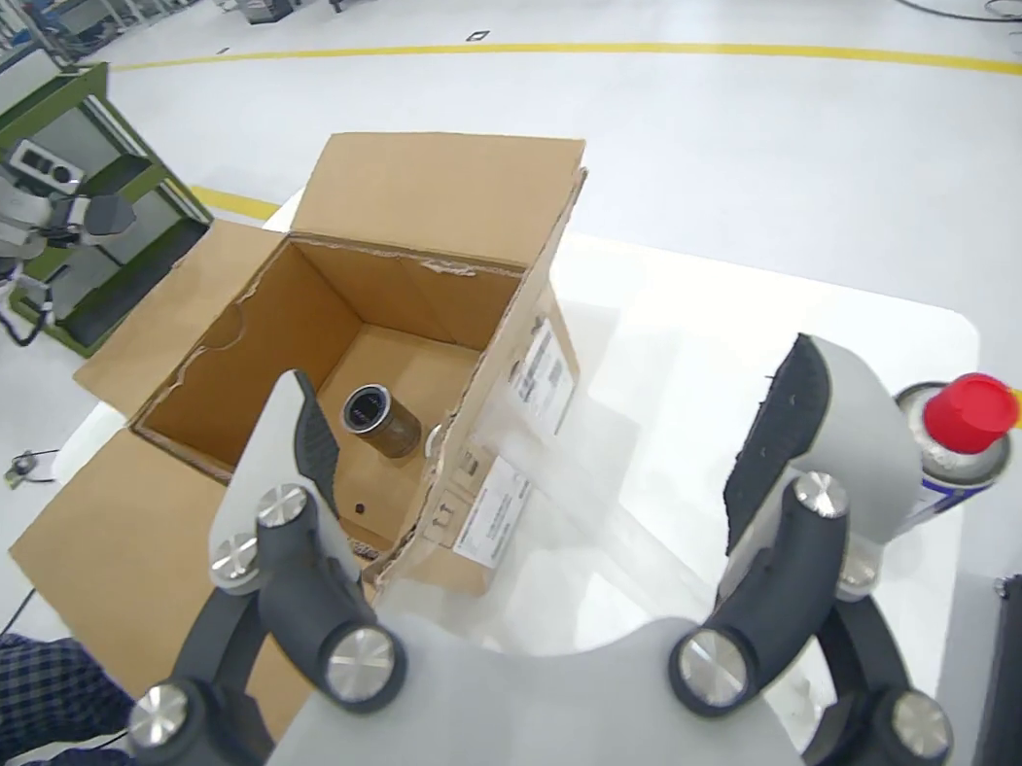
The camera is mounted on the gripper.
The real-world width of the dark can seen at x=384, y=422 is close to 4.7 centimeters.
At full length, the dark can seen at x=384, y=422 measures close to 8.2 centimeters.
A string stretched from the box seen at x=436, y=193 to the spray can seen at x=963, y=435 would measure 41.1 centimeters.
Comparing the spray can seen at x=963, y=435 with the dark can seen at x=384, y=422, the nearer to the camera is the spray can.
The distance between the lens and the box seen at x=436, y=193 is 41.5 centimeters.
